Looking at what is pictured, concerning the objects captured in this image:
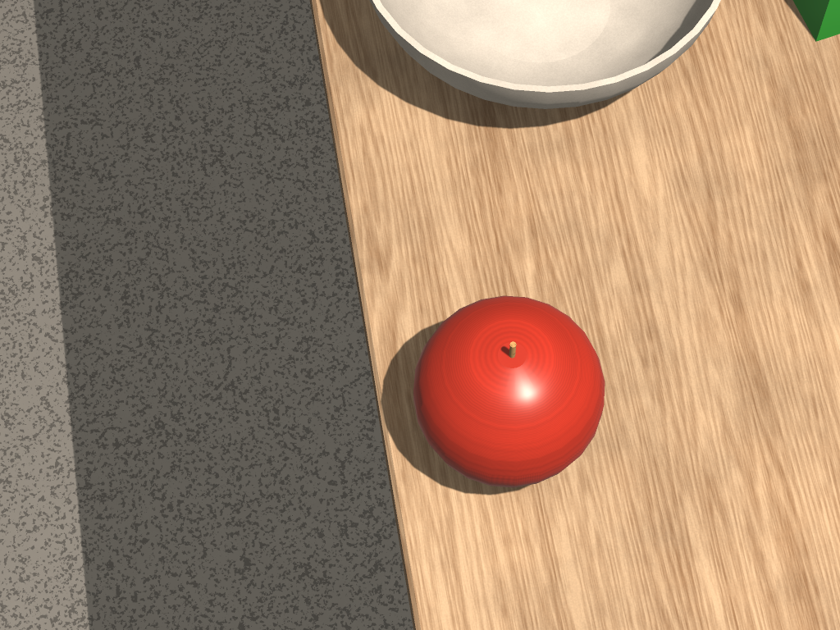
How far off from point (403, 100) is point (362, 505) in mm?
935

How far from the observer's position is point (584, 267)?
0.843 metres

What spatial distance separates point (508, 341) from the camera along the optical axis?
0.747 m

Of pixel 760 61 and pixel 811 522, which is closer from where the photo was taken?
pixel 811 522

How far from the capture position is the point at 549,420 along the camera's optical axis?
0.742 m

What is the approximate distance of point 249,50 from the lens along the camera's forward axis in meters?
1.992

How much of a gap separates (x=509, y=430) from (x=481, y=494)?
2.53 inches

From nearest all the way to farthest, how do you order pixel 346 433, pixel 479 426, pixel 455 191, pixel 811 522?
pixel 479 426
pixel 811 522
pixel 455 191
pixel 346 433

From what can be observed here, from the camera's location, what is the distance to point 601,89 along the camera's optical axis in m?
0.818

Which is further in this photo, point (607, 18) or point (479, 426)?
point (607, 18)

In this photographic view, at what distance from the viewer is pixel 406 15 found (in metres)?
0.877

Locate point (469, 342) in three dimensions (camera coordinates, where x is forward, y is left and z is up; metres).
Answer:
(0.750, -0.020, -0.011)

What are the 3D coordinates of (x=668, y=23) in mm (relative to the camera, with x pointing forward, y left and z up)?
(877, -116, 137)

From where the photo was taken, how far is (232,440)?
1.801 metres

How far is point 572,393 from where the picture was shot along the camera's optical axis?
0.747m

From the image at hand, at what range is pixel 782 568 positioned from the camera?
78.2cm

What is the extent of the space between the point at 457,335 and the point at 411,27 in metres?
0.186

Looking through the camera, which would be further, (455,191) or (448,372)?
(455,191)

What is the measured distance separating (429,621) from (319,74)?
1.270 meters

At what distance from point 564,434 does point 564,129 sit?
7.26 inches

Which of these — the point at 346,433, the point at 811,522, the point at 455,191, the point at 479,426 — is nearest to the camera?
the point at 479,426

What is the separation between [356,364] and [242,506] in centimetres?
18.1

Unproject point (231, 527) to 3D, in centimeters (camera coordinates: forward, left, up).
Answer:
(176.3, 17.7, -20.0)
